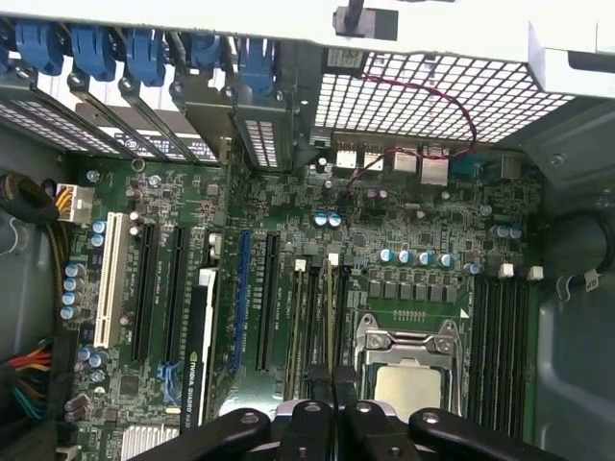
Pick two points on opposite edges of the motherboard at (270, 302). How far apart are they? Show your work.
True size: about 31.6 cm
Edges: (67, 310), (536, 293)
Apparent size = sqrt((536 - 67)^2 + (310 - 293)^2) = 469 px
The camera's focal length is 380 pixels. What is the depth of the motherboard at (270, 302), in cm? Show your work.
Depth = focal length * true size / apparent size = 380 * 31.6 / 469 = 25.6 cm
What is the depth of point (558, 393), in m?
0.243
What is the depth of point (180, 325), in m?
0.250
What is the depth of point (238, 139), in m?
0.196
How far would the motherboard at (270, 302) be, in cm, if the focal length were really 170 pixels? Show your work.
Depth = focal length * true size / apparent size = 170 * 31.6 / 469 = 11.5 cm
